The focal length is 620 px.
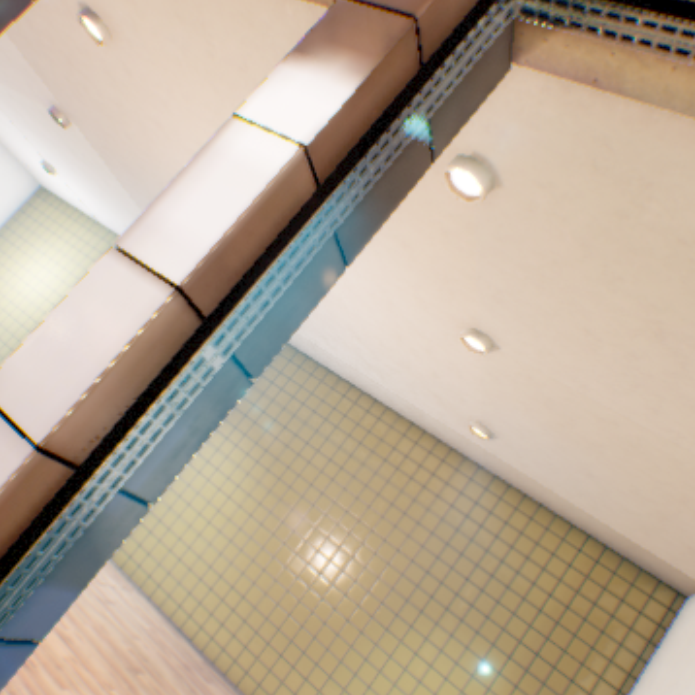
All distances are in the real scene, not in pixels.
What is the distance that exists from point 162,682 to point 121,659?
0.55m

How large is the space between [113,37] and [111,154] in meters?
3.06

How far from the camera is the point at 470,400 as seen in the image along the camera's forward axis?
22.6 feet

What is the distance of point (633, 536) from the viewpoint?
23.2ft

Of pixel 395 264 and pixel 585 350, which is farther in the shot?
pixel 395 264

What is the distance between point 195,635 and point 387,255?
20.7 feet

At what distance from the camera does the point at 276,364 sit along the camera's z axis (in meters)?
10.2

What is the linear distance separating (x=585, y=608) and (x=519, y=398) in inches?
138

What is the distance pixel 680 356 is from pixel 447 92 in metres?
2.45

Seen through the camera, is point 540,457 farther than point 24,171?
No

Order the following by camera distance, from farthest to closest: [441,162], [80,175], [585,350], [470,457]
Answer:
[80,175], [470,457], [585,350], [441,162]

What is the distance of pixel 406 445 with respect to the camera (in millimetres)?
9126

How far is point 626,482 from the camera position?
5941 mm

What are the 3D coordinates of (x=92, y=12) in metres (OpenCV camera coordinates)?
(-2.08, -2.69, 5.09)

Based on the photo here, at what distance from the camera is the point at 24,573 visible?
167 cm

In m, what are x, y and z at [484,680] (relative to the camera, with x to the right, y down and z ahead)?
(1.68, 4.13, 7.53)

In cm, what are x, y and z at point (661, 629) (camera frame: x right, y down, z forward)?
(373, 340, 744)

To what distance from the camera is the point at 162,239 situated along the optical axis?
182 cm

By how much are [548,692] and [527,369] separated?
452 cm

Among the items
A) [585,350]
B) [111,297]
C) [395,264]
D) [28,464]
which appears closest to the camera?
[28,464]

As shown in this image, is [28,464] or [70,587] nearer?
[28,464]

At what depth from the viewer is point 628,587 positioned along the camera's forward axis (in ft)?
25.3

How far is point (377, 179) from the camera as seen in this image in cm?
229
